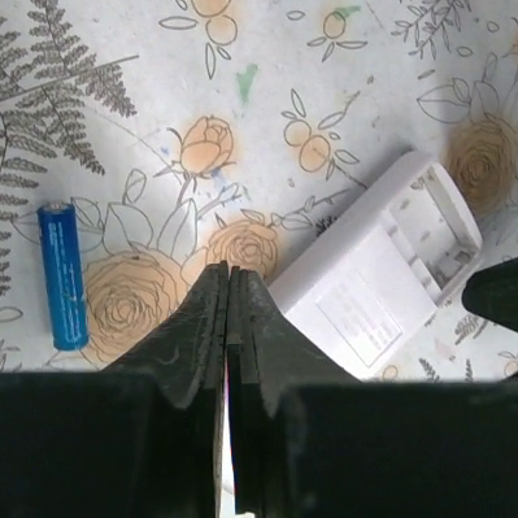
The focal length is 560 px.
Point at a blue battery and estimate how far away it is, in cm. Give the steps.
Location: (55, 213)
Endpoints: (54, 203), (72, 350)
Size in the image = sqrt((72 - 54)**2 + (350 - 203)**2) = 148 px
True size ~ 4.3 cm
Distance = focal length * true size / size in the image = 560 * 4.3 / 148 = 16.3 cm
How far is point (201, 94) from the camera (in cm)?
16.8
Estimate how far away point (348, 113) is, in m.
0.191
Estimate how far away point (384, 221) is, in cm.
18.8
